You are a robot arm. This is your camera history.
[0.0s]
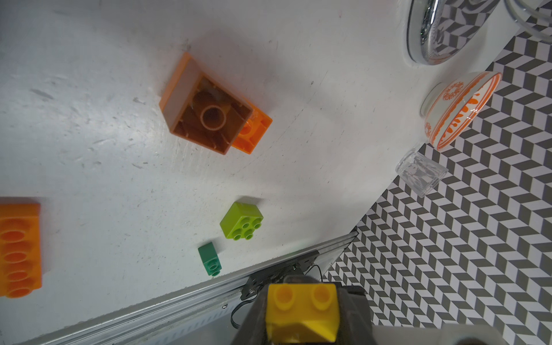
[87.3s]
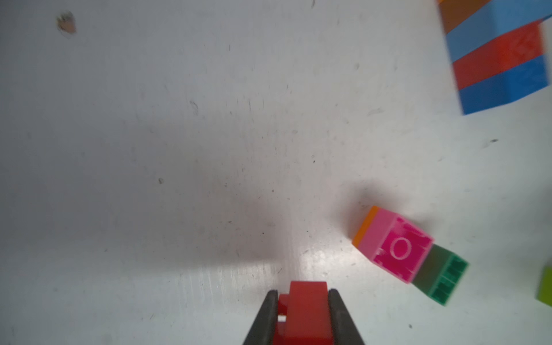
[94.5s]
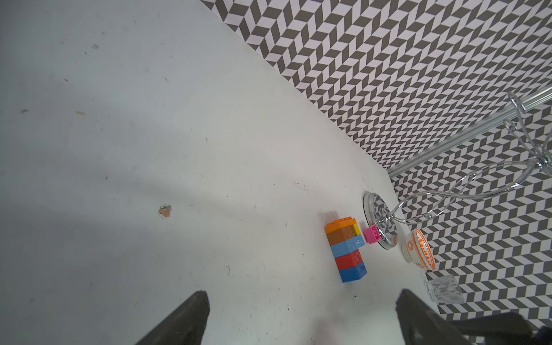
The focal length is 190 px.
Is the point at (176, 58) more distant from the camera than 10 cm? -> yes
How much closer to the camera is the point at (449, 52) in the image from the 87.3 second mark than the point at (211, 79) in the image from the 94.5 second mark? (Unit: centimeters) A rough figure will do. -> 15 cm
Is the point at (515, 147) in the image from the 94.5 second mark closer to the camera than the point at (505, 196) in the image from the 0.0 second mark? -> no
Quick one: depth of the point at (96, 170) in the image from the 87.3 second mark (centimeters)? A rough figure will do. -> approximately 12 cm
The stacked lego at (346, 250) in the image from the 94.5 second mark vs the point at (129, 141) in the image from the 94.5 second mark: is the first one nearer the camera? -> no
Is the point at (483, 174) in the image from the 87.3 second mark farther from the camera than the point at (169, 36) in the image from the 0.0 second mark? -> yes
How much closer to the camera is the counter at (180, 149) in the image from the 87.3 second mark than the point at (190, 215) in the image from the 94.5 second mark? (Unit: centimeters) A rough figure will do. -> 6 cm
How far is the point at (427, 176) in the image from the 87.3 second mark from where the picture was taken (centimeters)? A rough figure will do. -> approximately 15 cm
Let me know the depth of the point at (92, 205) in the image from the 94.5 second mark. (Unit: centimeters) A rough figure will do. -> approximately 14 cm
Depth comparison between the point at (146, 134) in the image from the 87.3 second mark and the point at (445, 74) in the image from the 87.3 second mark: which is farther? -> the point at (445, 74) in the image from the 87.3 second mark
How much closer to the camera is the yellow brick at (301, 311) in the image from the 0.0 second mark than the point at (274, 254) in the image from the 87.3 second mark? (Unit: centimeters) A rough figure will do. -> 6 cm
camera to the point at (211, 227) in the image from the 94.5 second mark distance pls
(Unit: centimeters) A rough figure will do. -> approximately 20 cm
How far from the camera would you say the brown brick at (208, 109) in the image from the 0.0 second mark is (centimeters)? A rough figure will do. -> approximately 11 cm
